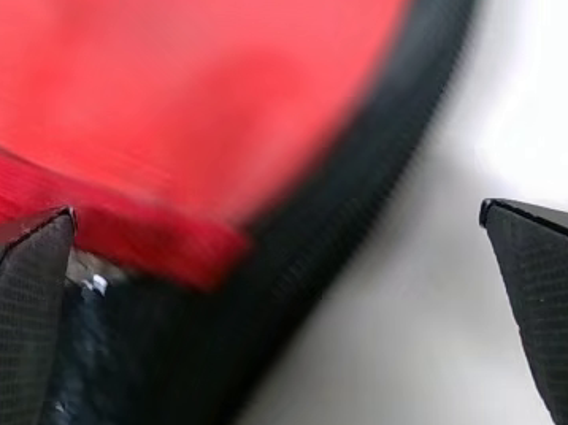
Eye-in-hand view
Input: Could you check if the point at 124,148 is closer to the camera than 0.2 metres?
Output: Yes
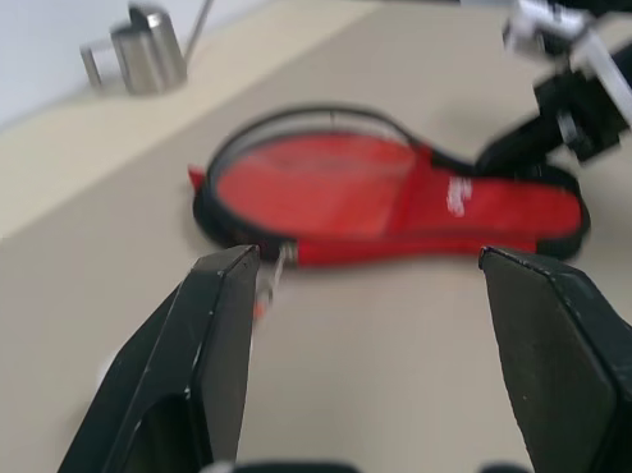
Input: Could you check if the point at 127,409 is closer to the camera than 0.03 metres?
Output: No
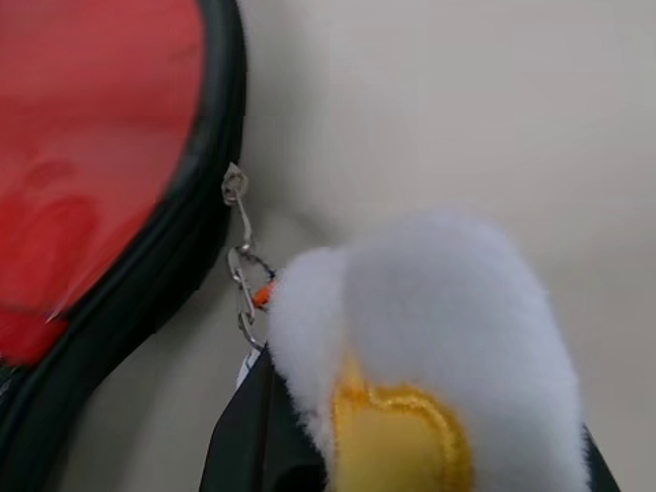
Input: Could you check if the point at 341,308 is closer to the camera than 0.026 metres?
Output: No
